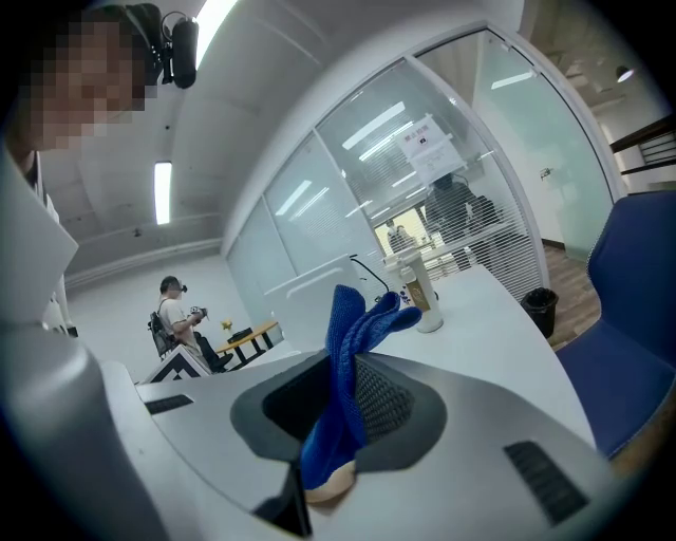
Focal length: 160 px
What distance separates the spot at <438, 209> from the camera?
Maybe 37.3 inches.

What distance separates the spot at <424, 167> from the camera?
Maybe 35.5 inches.

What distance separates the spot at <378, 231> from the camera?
Maybe 47.8 inches.

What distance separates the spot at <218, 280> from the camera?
Maybe 108.9 inches.

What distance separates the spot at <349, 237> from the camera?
Maybe 52.8 inches.

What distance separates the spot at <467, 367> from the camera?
Maybe 7.0 inches.

